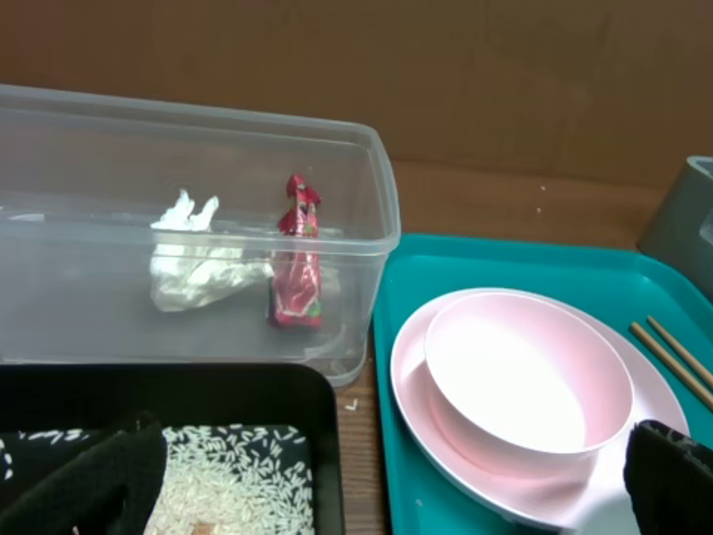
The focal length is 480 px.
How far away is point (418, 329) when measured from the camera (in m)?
0.32

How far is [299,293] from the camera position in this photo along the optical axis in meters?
0.27

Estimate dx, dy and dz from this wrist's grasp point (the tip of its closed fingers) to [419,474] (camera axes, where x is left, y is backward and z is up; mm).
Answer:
(-27, -165, -79)

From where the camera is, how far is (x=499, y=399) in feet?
0.96

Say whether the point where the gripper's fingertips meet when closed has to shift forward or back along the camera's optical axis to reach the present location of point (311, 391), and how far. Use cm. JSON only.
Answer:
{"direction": "forward", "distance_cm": 16.7}

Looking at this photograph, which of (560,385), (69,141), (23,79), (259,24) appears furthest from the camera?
(23,79)

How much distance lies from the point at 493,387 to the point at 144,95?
0.51 m

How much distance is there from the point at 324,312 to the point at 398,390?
6.2cm

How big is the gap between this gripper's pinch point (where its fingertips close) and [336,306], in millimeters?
184

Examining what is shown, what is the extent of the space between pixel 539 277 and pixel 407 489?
0.25 m

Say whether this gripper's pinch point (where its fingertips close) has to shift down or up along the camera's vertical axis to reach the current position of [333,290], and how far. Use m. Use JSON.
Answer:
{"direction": "up", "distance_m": 0.021}

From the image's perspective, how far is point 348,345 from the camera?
29.8cm

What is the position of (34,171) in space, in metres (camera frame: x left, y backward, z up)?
(0.252, -0.400, 0.075)

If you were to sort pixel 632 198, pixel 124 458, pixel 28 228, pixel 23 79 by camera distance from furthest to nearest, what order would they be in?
pixel 632 198
pixel 23 79
pixel 28 228
pixel 124 458

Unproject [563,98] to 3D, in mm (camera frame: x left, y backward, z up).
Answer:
(-256, -574, 208)

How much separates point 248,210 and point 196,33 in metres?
0.24

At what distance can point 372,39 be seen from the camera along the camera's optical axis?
1.751 ft

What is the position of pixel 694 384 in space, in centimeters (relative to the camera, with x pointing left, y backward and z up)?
(-24.4, -32.5, -8.4)

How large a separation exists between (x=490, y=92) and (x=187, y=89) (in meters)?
0.35

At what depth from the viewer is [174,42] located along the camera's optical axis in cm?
53.7

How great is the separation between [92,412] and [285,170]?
22.6 centimetres

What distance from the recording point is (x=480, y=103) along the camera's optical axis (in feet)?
1.89

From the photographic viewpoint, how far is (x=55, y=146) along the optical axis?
390mm

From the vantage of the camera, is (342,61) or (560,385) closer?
(560,385)

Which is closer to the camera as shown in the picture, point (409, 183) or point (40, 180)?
point (40, 180)

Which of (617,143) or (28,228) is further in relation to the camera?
(617,143)

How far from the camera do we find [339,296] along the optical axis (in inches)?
10.71
